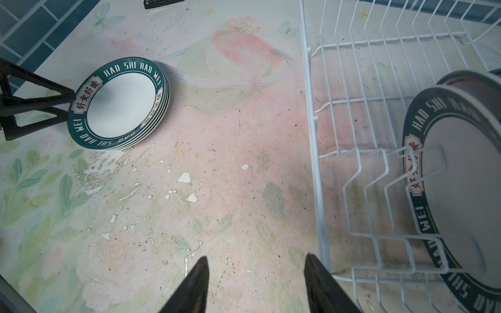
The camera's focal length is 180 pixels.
fingertip-to-dish rack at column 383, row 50 distance:
40.7 cm
the foremost plate at column 447, row 120 distance (gripper tips):
20.5 cm
approach-axis distance from fingertips to the HAO WEI plate at column 122, row 96:
29.6 cm
fingertip plane to the frontmost plate at column 133, row 64:
31.8 cm
the frontmost plate at column 133, row 64 left-right offset from the gripper axis:
left 22.6 cm
the HAO WEI plate at column 122, row 96 left/right from fingers:
left 24.8 cm
